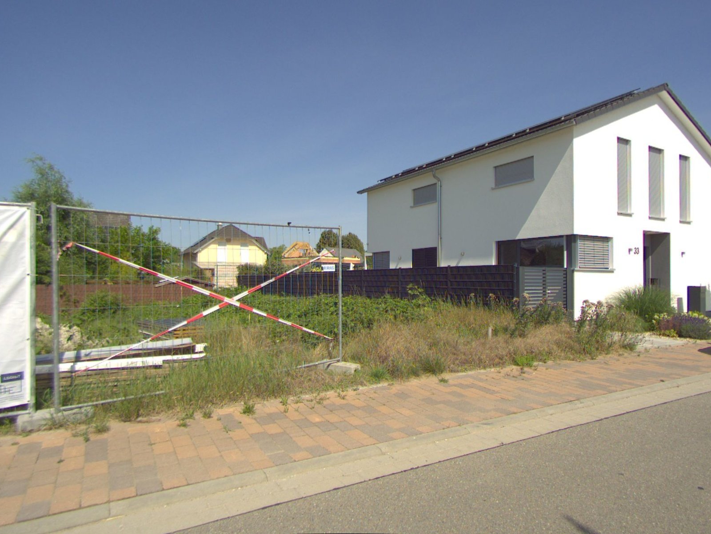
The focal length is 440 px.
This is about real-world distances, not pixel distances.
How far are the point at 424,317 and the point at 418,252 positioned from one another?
9.62 meters

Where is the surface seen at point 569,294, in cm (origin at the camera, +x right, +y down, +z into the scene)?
(607, 75, 1249)

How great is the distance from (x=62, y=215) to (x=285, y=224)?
1367 inches

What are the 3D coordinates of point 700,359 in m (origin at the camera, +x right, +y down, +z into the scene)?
(5.89, 1.52, 7.56)

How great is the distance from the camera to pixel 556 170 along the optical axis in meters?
13.0

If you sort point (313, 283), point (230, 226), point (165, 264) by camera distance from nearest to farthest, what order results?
1. point (313, 283)
2. point (165, 264)
3. point (230, 226)

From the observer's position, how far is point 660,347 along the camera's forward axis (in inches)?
342

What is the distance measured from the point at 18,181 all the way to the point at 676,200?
121 ft

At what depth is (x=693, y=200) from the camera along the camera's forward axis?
16.4m

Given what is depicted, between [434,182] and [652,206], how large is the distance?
744 cm

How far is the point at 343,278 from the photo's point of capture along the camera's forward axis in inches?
744

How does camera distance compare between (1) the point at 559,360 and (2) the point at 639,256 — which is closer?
(1) the point at 559,360

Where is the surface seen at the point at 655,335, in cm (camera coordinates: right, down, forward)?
(692, 152, 1022)

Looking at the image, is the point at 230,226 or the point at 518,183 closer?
the point at 518,183

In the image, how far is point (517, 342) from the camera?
24.2 ft

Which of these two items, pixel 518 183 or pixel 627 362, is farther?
pixel 518 183

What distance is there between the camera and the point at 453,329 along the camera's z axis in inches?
364

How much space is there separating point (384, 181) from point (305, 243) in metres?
40.4

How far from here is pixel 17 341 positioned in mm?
3806

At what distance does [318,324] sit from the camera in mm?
11464

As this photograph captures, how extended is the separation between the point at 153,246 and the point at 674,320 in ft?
117

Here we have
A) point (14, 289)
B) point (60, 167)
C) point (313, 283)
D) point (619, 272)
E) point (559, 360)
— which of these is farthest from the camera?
point (60, 167)

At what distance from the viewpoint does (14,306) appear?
3.78 metres
